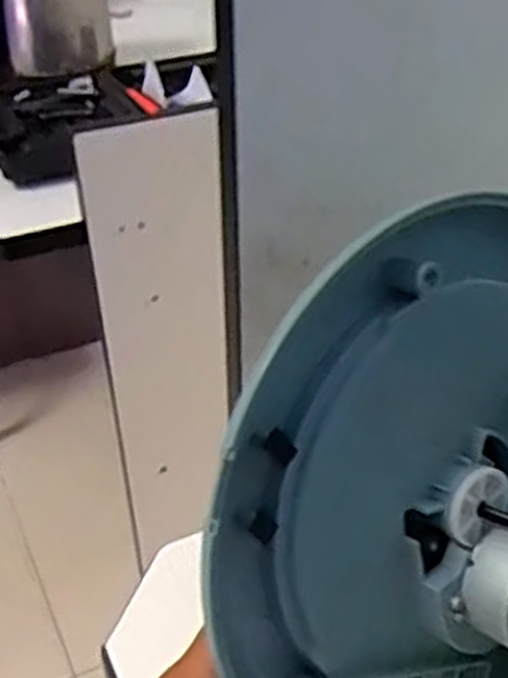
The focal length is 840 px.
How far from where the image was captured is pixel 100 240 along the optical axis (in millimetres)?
797

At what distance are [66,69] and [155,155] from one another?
323 millimetres

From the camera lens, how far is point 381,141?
395 mm

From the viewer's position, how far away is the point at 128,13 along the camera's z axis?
134.3 cm

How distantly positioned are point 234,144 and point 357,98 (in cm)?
6.4

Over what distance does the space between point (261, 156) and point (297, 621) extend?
0.19 metres

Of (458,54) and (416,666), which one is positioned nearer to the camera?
(416,666)

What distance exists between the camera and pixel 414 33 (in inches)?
14.81

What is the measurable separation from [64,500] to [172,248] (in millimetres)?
1092

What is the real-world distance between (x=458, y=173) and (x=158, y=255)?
1.545ft

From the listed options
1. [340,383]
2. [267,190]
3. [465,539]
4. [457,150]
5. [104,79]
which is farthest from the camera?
[104,79]

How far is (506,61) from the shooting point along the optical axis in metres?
0.40

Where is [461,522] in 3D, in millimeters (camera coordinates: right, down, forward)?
(82, 73, 326)

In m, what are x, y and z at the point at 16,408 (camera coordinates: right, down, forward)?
(-0.500, 0.147, 1.780)

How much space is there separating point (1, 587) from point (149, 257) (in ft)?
3.41

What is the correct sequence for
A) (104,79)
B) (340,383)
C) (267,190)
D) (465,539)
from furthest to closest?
(104,79)
(267,190)
(465,539)
(340,383)

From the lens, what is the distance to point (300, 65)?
0.35 m

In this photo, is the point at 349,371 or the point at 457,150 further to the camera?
the point at 457,150

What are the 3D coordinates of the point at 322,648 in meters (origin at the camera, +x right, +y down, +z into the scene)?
(0.026, 0.117, 0.310)

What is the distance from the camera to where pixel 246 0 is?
1.067 feet

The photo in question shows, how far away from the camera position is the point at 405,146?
15.81 inches

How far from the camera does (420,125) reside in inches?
15.75

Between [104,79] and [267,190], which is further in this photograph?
[104,79]
